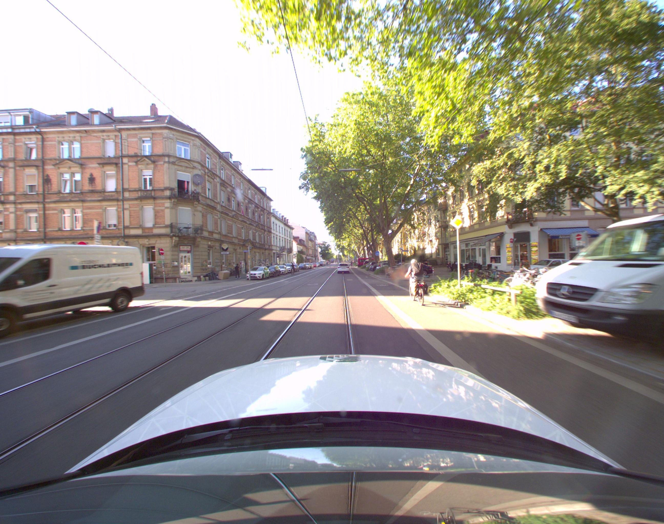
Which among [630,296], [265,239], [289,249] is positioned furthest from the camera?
[289,249]

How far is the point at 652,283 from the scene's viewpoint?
11.9ft

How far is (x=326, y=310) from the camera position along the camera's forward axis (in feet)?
25.6

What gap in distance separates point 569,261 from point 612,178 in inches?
467

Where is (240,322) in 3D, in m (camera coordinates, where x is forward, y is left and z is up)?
(6.72, 2.59, -1.65)

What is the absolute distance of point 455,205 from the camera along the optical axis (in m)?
36.6

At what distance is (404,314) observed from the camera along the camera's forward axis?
7213 mm

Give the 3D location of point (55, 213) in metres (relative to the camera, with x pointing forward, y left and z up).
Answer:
(24.57, 27.77, 4.64)

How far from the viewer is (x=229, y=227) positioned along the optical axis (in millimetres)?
33649

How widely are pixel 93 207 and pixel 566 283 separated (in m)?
34.9

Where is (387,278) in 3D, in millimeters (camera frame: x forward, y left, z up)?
(23234, -4799, -1678)

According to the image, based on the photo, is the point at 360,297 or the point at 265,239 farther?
the point at 265,239

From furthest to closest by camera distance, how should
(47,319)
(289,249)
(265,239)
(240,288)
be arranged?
(289,249)
(265,239)
(240,288)
(47,319)

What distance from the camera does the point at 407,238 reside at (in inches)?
2535

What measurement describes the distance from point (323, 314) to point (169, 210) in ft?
78.9

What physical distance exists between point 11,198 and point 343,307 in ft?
121

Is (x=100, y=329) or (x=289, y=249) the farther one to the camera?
(x=289, y=249)

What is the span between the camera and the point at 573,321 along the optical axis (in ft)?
14.6

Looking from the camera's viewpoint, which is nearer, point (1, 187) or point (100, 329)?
point (100, 329)

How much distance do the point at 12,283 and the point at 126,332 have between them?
3.38 meters

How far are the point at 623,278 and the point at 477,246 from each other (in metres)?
30.4

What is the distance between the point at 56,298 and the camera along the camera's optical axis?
739 centimetres

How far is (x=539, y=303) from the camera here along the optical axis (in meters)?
5.14
